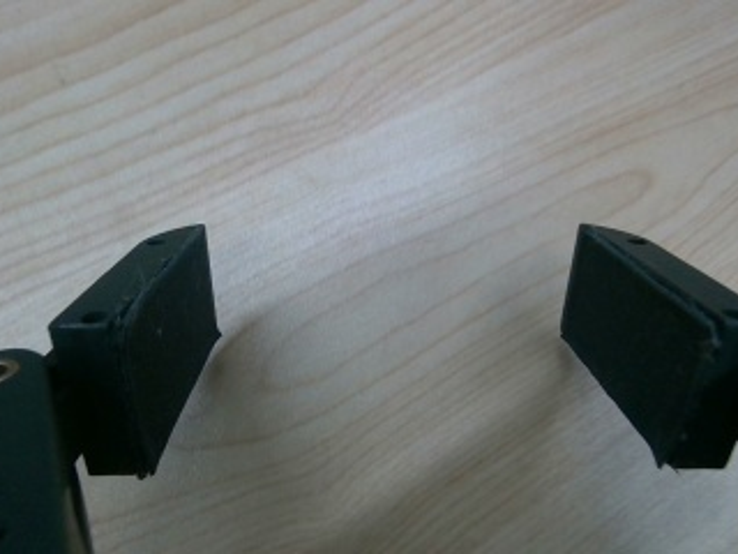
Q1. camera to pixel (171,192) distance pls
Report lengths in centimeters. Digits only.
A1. 12

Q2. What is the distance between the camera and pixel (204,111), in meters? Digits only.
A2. 0.13

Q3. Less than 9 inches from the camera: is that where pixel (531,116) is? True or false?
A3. True

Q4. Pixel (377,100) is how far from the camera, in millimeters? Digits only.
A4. 134

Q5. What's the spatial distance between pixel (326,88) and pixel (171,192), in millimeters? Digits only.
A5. 49

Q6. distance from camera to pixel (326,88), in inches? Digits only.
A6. 5

